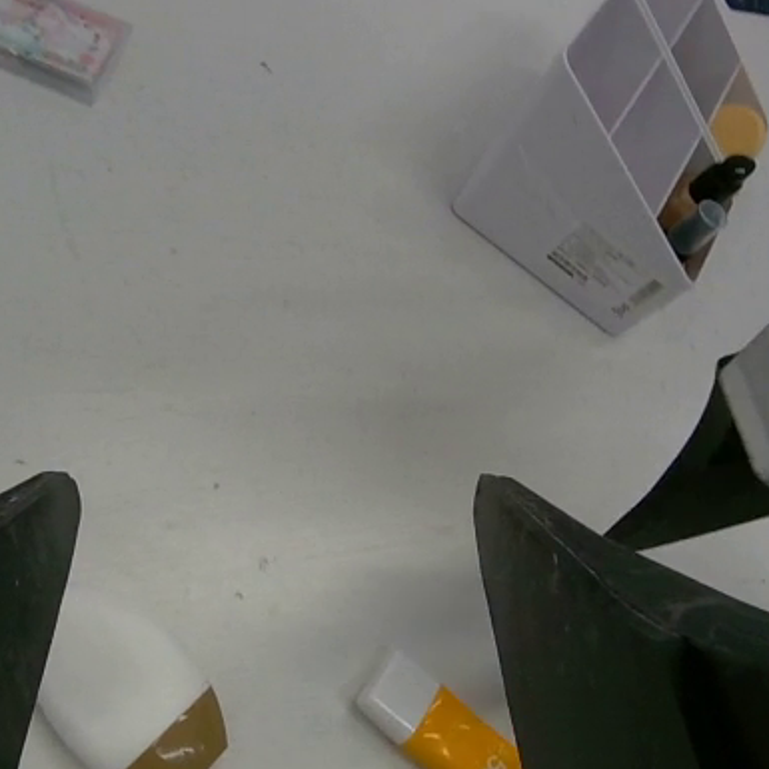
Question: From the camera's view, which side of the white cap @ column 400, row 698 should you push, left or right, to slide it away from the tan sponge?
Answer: Right

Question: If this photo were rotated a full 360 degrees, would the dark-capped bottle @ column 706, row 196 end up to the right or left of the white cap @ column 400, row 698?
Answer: Right

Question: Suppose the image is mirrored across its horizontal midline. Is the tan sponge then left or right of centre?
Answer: Right

